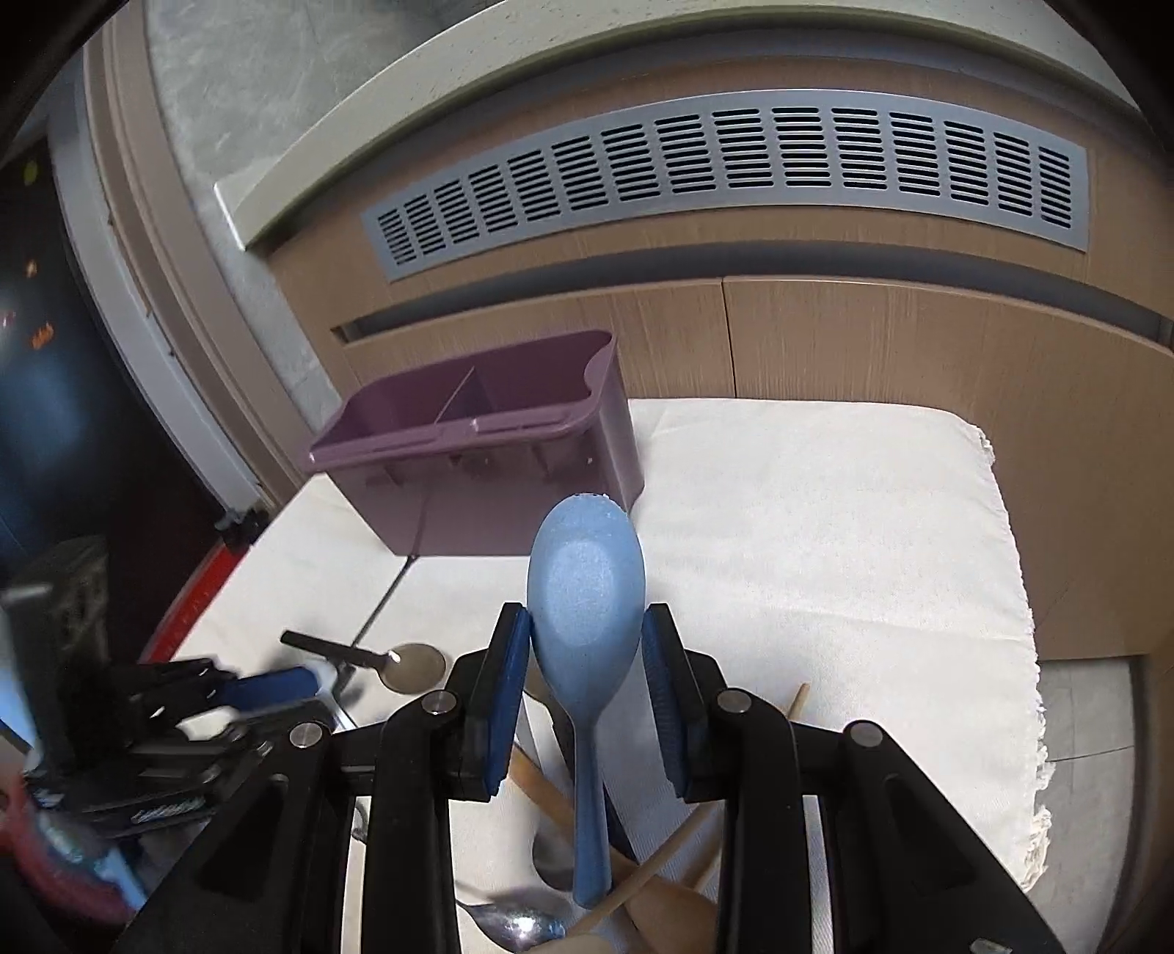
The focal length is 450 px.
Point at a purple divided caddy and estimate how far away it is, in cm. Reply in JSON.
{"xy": [483, 441], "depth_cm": 19.2}
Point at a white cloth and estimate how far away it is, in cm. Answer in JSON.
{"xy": [844, 550], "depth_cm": 21.2}
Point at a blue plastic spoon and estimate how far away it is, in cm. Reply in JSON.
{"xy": [585, 580], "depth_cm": 12.0}
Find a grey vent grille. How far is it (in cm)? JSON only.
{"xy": [734, 169], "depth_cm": 21.5}
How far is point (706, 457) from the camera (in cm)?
29.4
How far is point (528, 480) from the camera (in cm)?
22.0
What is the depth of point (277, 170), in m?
0.275
